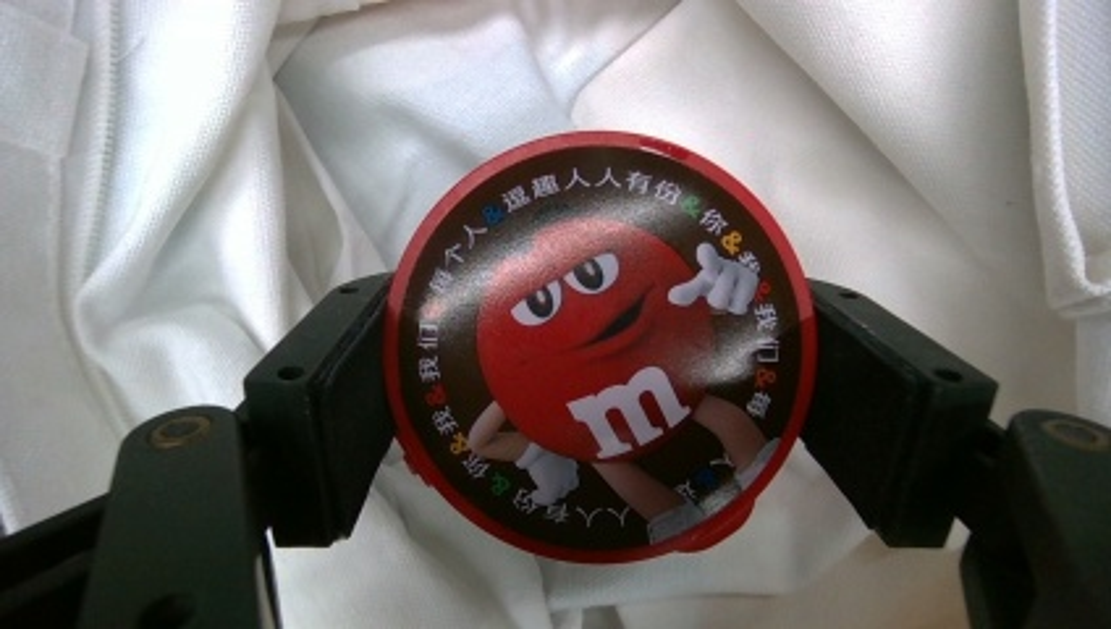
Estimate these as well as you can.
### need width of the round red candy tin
Approx. 6.5 centimeters.

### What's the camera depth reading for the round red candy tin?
Approx. 8.5 centimeters.

